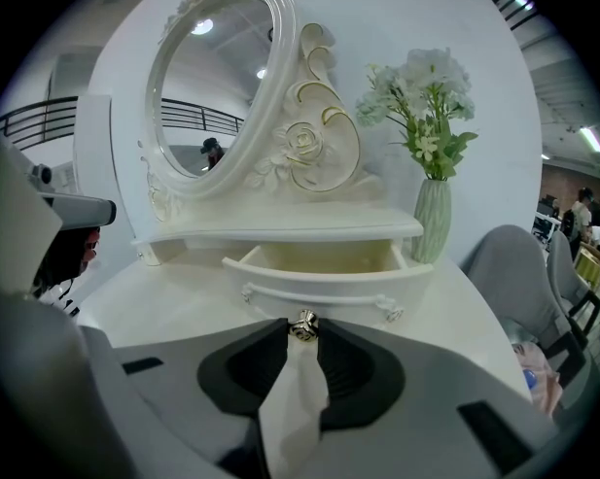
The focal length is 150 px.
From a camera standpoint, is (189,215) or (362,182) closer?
(362,182)

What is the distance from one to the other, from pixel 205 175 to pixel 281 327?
13.71 inches

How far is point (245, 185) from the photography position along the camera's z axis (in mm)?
278

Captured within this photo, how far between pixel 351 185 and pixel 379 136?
86mm

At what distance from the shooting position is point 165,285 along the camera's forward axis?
0.24 m

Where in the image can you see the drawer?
(324, 277)

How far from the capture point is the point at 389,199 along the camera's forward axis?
0.706 feet

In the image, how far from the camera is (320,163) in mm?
214

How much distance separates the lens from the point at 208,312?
0.18 meters

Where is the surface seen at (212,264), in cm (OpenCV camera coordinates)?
(-18.9, 5.4, 28.8)

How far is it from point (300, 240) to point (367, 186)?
0.16 metres

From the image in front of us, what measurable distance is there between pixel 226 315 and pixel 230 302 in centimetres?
2.3

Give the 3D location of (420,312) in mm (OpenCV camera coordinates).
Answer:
(142, 85, 133)

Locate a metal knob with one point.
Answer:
[304,325]

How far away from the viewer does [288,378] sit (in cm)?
9.9

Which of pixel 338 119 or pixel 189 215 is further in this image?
pixel 189 215

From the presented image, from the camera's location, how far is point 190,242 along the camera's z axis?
0.37 metres

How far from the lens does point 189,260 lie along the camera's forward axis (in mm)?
323

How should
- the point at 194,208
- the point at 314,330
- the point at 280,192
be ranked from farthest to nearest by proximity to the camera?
1. the point at 194,208
2. the point at 280,192
3. the point at 314,330
